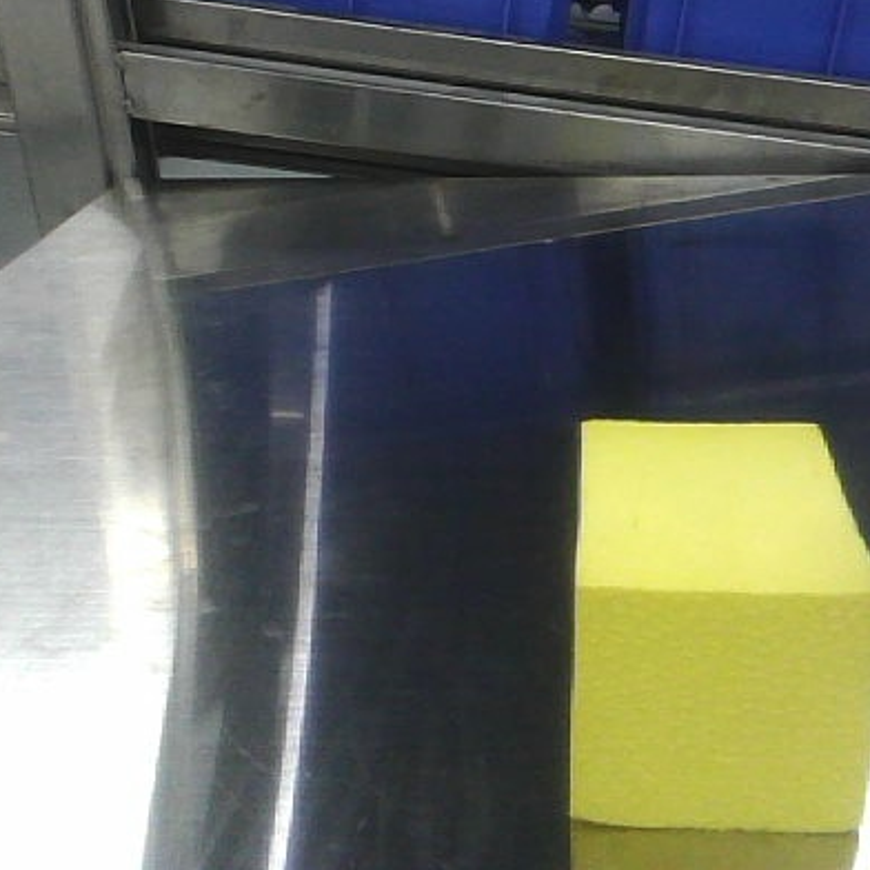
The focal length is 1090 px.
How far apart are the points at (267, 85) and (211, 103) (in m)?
0.03
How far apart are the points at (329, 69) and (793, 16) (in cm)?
29.7
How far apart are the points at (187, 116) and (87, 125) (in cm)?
5.9
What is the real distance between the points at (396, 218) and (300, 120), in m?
0.08
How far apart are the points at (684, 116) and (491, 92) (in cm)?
12.4
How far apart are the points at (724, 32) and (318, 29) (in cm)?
25.9
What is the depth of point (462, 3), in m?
0.70
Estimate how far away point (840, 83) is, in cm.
70.4
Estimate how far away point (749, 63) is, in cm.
71.2
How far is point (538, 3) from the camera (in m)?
0.70
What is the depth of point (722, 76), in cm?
69.0
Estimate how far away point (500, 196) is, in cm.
67.5
